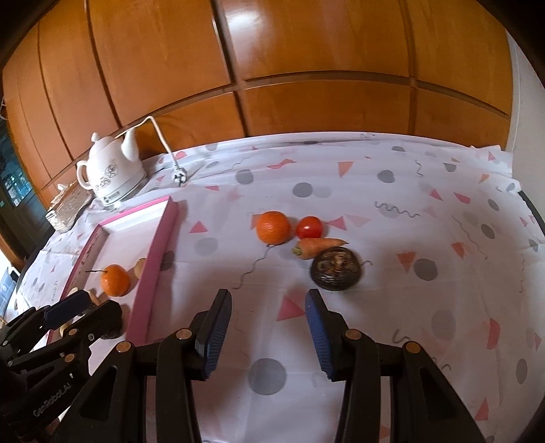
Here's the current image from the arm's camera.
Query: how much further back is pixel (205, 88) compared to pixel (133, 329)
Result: It's 20.9 centimeters deeper.
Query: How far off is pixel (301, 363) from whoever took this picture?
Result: It's about 13.9 centimeters away.
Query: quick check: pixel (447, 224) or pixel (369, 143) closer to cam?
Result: Looks like pixel (447, 224).
